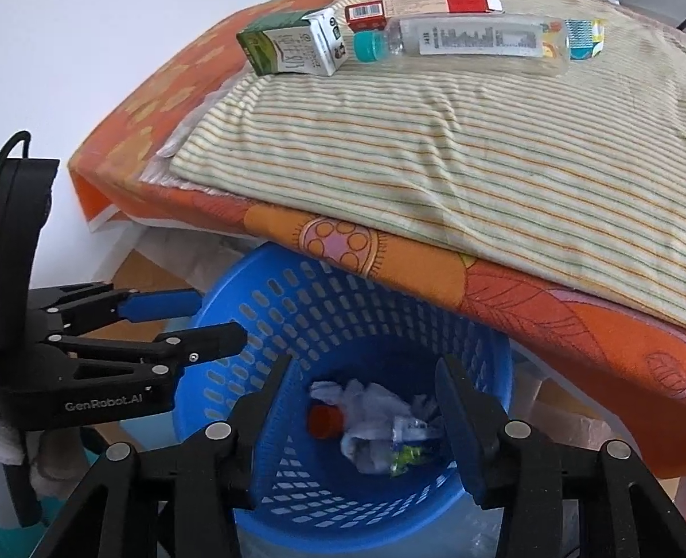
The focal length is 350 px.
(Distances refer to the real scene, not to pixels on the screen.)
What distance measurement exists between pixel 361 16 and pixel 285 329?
32.3 cm

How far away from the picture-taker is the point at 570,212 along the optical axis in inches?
6.58

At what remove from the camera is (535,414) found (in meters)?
0.369

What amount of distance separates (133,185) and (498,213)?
38.3 centimetres

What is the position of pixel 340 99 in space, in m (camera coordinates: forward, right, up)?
(0.275, -0.004, 0.154)

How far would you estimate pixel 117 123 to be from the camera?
555 millimetres

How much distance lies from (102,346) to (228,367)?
18.9cm

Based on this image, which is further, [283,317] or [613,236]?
[283,317]

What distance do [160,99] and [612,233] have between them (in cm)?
66.0

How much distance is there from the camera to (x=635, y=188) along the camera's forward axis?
0.158 m

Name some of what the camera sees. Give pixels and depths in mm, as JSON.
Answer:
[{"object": "orange patterned cloth", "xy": [604, 326], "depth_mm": 138}, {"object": "striped cloth", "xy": [490, 148], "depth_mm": 203}, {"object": "red box", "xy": [365, 15], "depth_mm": 260}, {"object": "orange cap", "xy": [325, 419], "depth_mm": 424}, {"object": "green milk carton", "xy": [292, 47], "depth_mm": 294}, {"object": "teal cap", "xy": [369, 46], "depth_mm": 262}]

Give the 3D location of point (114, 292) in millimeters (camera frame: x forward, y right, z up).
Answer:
(191, -146, -9)

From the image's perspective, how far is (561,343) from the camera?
0.145 m

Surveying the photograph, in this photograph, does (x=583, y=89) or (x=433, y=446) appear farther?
(x=433, y=446)

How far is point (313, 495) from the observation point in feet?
0.976

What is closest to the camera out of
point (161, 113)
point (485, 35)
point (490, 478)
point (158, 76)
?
point (490, 478)

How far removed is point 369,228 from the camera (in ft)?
0.683

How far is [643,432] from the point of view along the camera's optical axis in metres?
0.197
